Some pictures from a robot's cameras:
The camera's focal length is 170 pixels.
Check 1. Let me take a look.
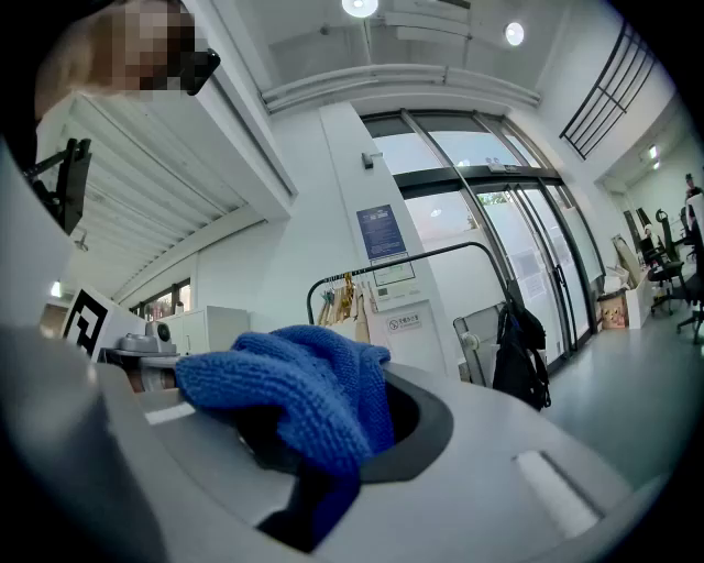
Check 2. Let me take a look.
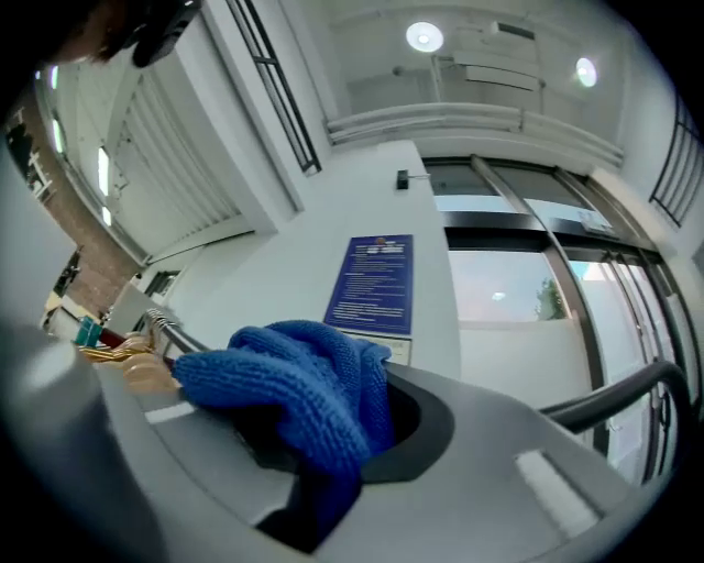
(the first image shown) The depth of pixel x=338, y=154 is 5.1 feet.
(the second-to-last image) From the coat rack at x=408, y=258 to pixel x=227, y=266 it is 5.5 feet.
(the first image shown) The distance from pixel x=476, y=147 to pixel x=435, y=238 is 6.8 feet.
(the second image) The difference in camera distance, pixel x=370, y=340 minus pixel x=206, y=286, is -1.7 feet.
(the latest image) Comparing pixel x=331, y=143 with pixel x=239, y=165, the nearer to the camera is pixel x=239, y=165.
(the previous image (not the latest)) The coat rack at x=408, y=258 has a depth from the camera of 2.7 feet.
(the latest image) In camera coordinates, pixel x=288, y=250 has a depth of 3.0 feet.
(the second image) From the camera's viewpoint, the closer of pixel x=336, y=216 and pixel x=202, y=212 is pixel x=336, y=216.
